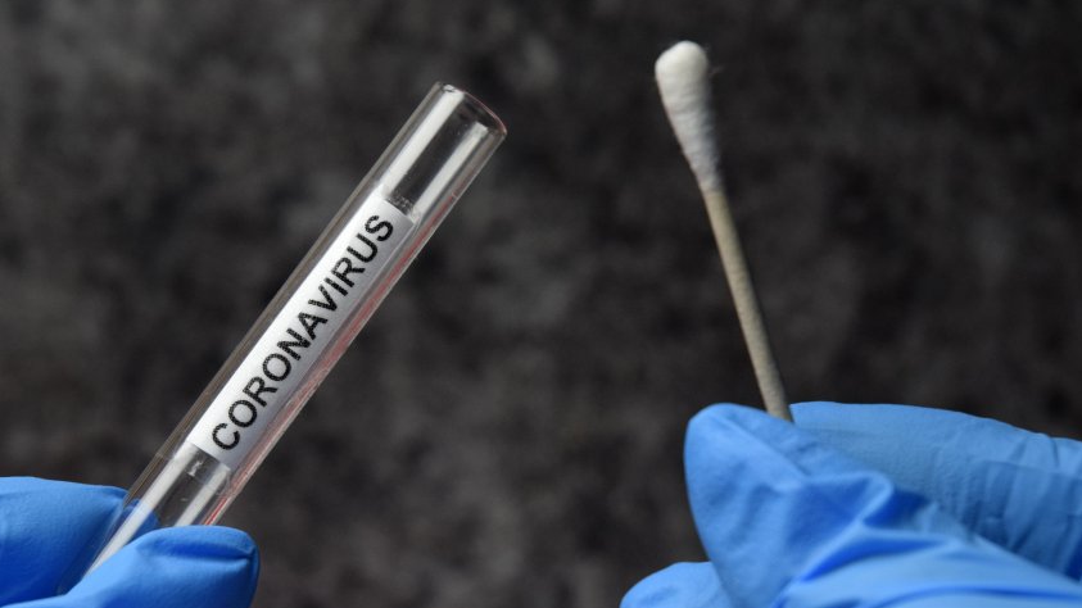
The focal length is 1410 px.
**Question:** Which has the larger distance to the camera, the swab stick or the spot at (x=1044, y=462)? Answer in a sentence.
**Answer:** Looking at the swab stick and the spot at (x=1044, y=462), the one further back is the spot at (x=1044, y=462).

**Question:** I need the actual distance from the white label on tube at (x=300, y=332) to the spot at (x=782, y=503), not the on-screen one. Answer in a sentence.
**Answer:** The estimated distance from the spot at (x=782, y=503) to the white label on tube at (x=300, y=332) is 6.7 cm.

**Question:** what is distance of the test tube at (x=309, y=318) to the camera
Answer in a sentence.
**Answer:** The range from the camera to the test tube at (x=309, y=318) is 18.7 cm.

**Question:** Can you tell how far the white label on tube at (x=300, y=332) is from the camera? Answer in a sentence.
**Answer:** The depth of the white label on tube at (x=300, y=332) is 18.7 cm.

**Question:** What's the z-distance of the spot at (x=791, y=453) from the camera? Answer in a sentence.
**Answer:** The camera sees the spot at (x=791, y=453) at a depth of 18.3 cm.

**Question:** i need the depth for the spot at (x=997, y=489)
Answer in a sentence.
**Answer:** From the viewpoint of this photo, the spot at (x=997, y=489) is 20.6 cm away.

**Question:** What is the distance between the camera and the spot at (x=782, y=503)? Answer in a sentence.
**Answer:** Along the camera's viewing axis, the spot at (x=782, y=503) is 18.3 cm out.

